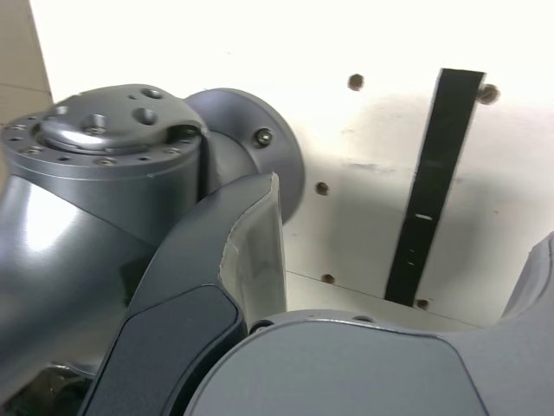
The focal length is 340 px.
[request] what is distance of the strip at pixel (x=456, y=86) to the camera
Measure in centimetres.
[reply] 16.6 centimetres
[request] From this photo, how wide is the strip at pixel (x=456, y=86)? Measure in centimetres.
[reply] 1.9 centimetres
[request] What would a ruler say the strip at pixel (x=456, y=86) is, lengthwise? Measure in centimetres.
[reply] 14.8 centimetres
